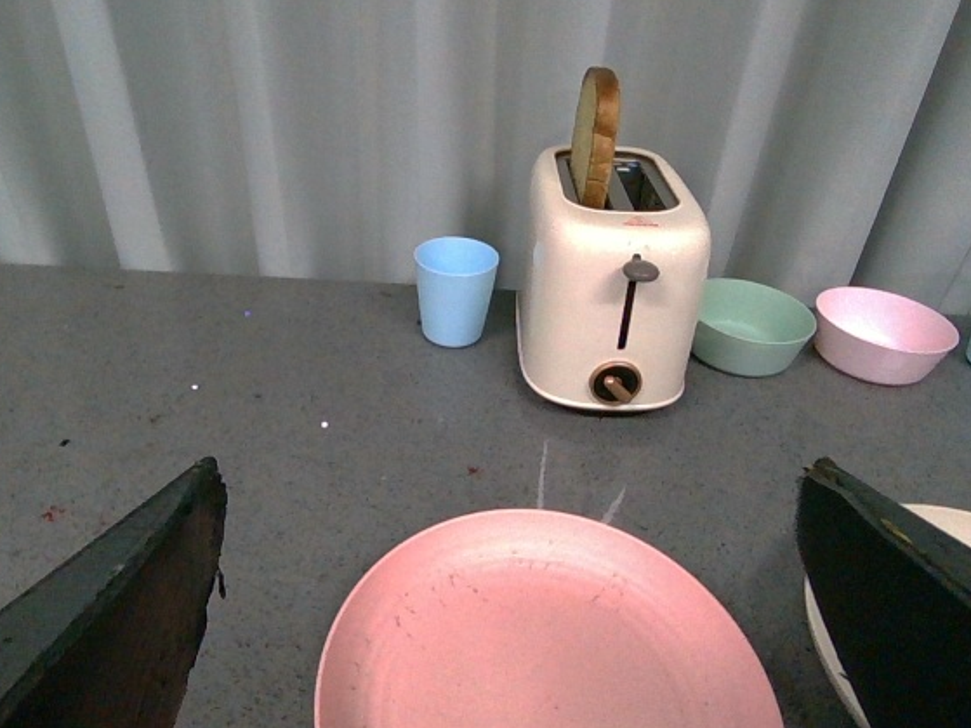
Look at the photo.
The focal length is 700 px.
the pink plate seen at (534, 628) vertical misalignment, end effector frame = 28 cm down.
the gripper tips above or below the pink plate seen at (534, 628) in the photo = Above.
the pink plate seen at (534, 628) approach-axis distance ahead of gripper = 19 cm.
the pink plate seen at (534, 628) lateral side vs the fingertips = Right.
